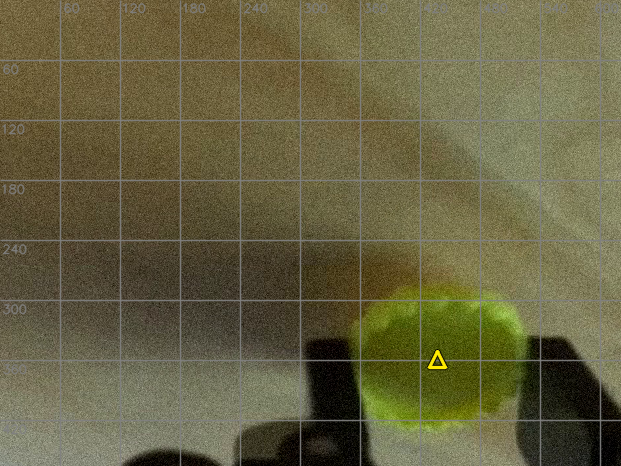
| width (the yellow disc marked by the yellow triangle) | 3 cm |
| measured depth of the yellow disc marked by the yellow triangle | 16 cm |
